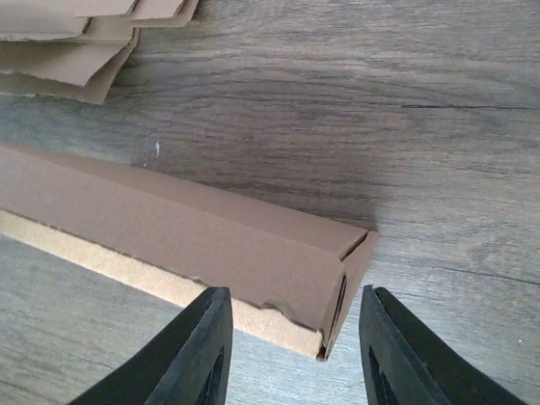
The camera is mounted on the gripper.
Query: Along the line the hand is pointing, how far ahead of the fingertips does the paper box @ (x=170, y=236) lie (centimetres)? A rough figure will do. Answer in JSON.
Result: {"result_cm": 4}
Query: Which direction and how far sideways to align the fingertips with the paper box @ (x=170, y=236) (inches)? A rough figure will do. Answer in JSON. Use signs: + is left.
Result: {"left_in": 2}
